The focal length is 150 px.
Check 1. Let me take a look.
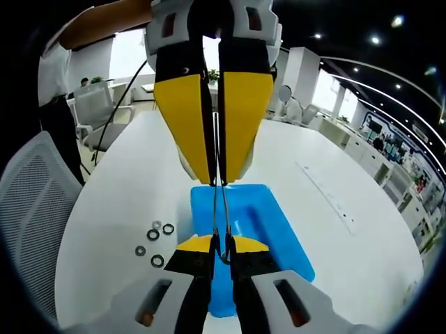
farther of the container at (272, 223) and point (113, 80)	Point (113, 80).
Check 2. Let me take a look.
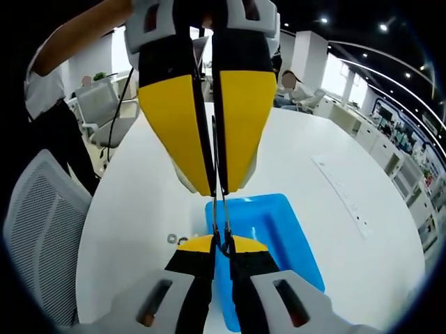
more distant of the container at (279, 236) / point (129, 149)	Point (129, 149).
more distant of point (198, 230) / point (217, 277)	Point (198, 230).
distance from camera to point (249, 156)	55 mm.
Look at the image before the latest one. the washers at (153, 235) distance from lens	180 mm.
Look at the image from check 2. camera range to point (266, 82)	45 mm.
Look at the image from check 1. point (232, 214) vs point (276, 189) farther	Point (276, 189).
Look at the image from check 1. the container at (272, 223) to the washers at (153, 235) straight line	175 mm.
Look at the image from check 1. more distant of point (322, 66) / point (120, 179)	Point (322, 66).
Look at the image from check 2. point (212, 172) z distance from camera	62 mm.
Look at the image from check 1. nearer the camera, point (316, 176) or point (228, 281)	Point (228, 281).
